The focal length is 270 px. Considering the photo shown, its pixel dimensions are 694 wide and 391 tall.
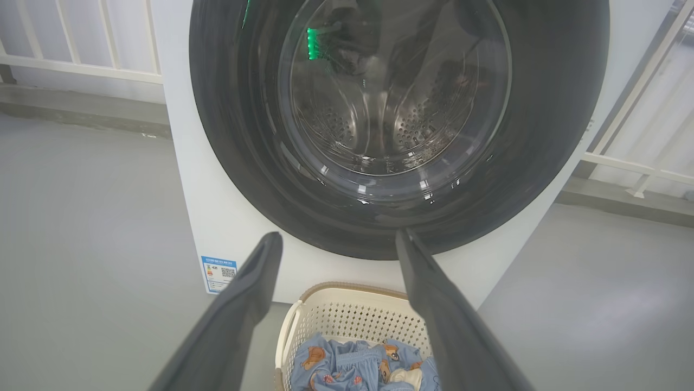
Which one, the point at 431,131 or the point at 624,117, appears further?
the point at 624,117

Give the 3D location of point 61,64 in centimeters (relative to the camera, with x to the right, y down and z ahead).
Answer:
(-129.7, -66.6, 112.5)

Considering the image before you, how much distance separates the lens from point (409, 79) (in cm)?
37.2

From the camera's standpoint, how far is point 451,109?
0.387m

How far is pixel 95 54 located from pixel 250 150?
1372 millimetres

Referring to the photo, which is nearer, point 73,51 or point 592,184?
point 73,51

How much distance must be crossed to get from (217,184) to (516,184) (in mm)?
447

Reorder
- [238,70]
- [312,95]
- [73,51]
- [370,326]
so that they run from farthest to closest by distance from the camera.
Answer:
[73,51] > [370,326] > [312,95] > [238,70]

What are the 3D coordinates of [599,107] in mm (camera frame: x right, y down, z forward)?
(343, -140, 343)

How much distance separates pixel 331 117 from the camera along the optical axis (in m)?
0.402

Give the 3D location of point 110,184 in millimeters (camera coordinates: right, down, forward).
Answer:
(-807, -91, 887)

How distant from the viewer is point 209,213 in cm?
45.1

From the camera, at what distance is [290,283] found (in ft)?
1.790

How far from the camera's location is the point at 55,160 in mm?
947

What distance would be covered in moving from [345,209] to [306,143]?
119mm

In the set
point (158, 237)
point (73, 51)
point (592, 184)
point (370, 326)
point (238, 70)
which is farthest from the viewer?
point (592, 184)

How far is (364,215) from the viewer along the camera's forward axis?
1.401ft

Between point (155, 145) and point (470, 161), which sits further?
point (155, 145)

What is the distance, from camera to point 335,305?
1.716 ft

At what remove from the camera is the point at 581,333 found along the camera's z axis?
67.4 cm

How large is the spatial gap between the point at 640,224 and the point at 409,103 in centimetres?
167.5

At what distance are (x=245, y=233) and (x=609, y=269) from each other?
1231mm
